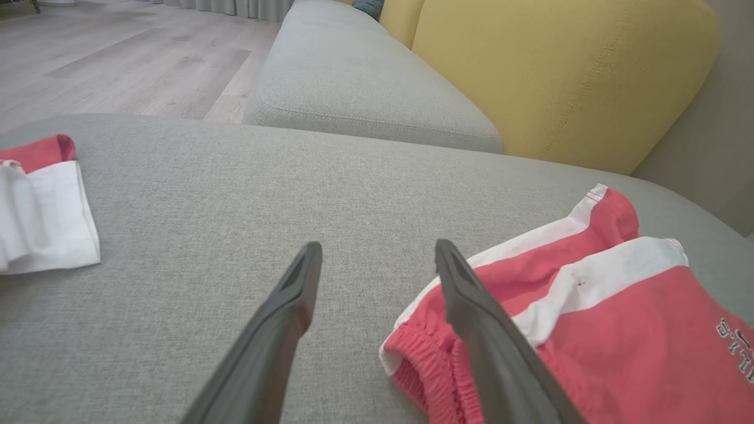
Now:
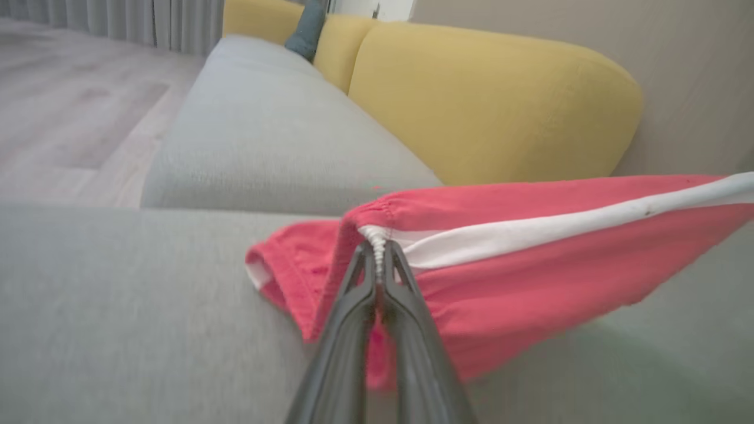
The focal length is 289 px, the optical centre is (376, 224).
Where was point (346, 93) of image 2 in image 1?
[410, 47]
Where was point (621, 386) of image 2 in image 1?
hidden
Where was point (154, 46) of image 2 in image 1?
[235, 15]
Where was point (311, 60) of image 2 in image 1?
[377, 17]
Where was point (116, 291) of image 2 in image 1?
[242, 155]
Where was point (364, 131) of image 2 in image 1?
[422, 78]
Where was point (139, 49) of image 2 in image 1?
[222, 19]
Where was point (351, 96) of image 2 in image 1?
[414, 50]
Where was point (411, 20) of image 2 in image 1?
out of view
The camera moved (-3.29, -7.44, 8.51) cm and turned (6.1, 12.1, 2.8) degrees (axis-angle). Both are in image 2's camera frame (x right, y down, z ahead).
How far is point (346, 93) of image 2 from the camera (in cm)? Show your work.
Match in image 1: (410, 47)
Lens distortion: small
Corrected for the turn = (410, 47) rotated by (-6.1, -12.1, -2.8) degrees = (341, 87)
Shift in y = 87 - 93 = -6 px, too small to triangulate
Estimated depth ≈ 144.8 cm
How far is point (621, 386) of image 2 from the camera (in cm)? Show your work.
Match in image 1: hidden, so can't triangulate
Estimated depth ≈ 22.1 cm
